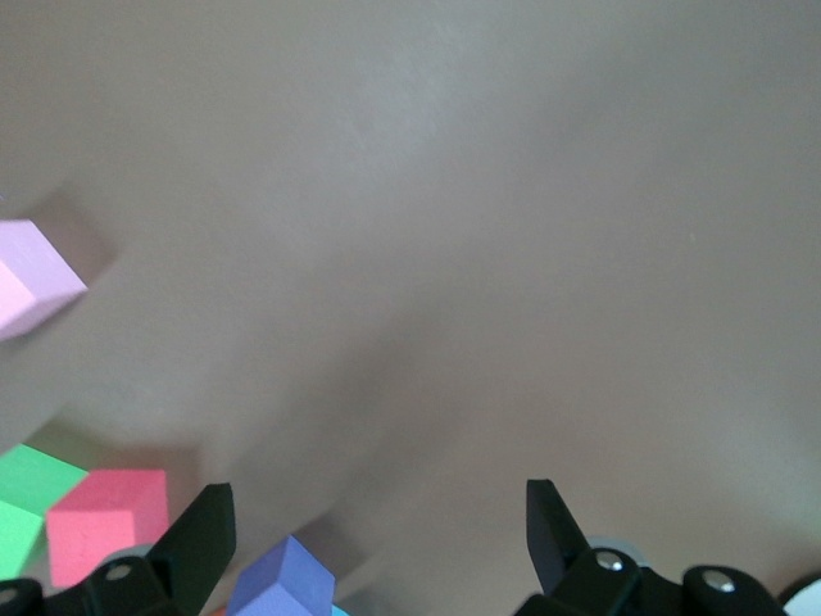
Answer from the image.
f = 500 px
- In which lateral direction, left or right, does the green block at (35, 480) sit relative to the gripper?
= left
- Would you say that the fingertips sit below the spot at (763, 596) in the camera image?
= No.
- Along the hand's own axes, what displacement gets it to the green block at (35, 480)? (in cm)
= left 27.8, down 9.6, forward 20.7
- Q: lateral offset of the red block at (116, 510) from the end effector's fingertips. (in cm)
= left 20.5
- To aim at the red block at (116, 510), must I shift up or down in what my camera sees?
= down
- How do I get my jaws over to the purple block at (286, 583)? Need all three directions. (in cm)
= left 8.6, down 17.7, forward 20.1
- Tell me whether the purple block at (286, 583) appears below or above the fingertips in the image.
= Below.
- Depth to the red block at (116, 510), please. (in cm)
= 36.0
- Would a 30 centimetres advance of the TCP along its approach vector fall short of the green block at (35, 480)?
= No.
